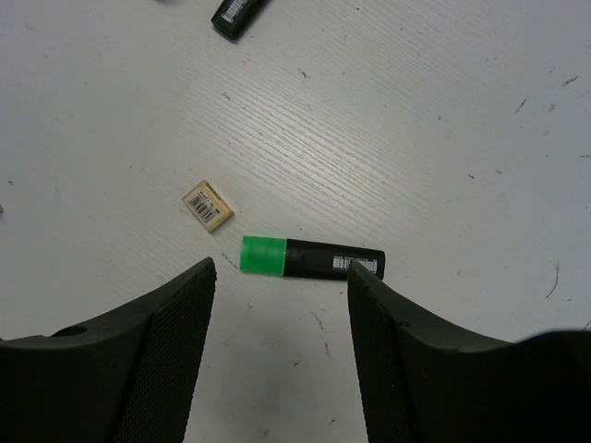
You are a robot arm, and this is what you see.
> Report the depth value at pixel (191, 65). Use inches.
Somewhere near 10.9 in.
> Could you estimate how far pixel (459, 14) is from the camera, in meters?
The depth is 0.280 m.
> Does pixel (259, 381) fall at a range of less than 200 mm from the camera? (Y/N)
N
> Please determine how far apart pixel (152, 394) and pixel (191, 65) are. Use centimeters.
Somewhere around 25.7 cm.
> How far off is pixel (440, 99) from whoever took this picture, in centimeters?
I'd say 27.8 cm.
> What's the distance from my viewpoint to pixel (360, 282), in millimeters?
120 mm or so.
